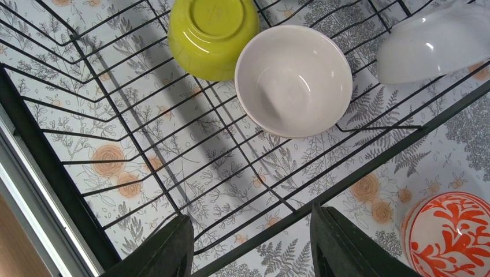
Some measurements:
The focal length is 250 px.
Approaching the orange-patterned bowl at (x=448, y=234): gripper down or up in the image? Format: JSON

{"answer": "down"}

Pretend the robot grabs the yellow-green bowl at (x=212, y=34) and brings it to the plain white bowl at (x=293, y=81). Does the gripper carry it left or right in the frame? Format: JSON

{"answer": "right"}

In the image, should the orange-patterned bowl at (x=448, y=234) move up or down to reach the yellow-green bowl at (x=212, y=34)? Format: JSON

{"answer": "up"}

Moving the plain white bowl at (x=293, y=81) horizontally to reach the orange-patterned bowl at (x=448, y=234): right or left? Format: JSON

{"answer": "right"}

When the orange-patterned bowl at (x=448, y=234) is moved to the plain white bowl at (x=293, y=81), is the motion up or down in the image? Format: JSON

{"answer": "up"}

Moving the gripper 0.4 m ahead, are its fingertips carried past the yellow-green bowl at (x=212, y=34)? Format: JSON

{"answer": true}

